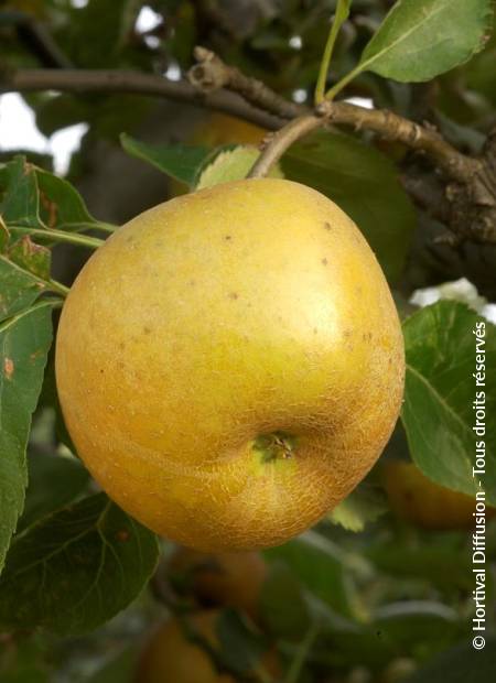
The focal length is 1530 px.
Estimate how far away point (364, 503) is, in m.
0.394
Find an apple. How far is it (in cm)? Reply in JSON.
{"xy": [232, 364], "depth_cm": 27.4}
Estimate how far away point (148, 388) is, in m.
0.278
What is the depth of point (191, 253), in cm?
28.1
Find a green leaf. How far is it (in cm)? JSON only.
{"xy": [358, 191], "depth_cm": 39.2}
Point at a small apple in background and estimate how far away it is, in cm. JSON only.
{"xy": [218, 578], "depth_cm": 61.8}
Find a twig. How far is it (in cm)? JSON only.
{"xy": [325, 116], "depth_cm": 33.2}
